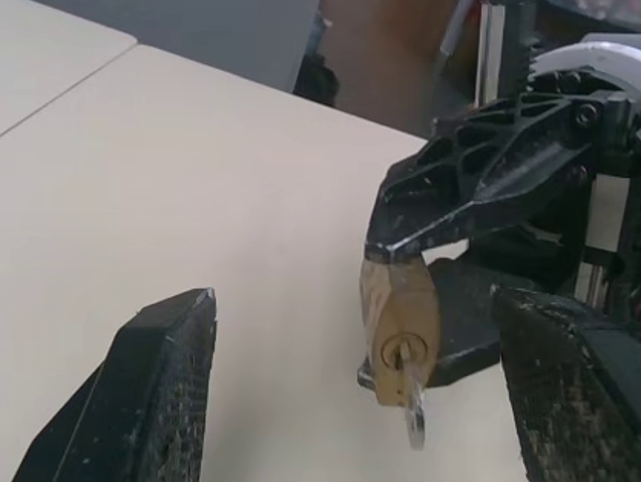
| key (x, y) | 414,399 |
